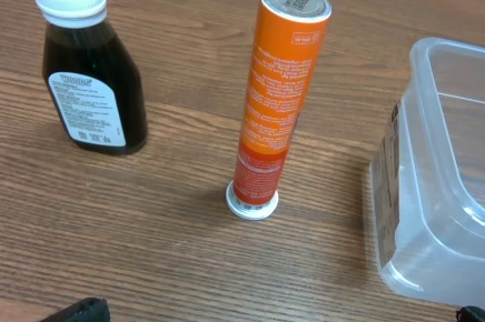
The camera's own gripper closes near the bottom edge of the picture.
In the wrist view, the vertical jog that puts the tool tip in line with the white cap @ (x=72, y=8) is 8 centimeters up.
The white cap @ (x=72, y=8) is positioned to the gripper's left.
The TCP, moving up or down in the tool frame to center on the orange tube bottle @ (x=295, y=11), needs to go 7 centimeters up.
